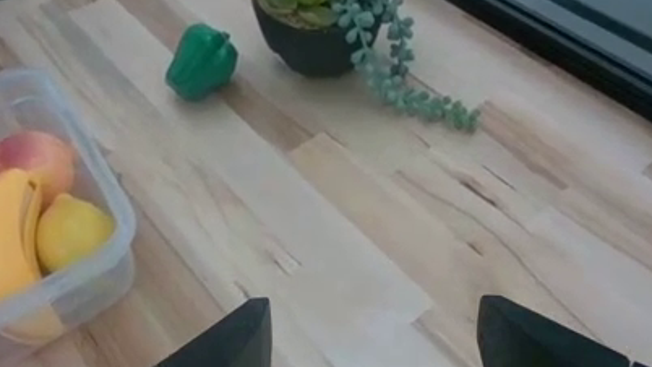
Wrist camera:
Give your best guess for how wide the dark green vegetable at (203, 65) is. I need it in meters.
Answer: 0.044 m.
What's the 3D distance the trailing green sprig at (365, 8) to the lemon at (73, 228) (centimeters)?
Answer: 24.0 cm.
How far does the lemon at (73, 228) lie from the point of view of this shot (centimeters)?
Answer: 29.2 cm.
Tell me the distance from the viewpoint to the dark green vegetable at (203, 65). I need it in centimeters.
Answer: 38.3 cm.
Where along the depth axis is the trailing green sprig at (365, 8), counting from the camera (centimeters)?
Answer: 36.9 cm.
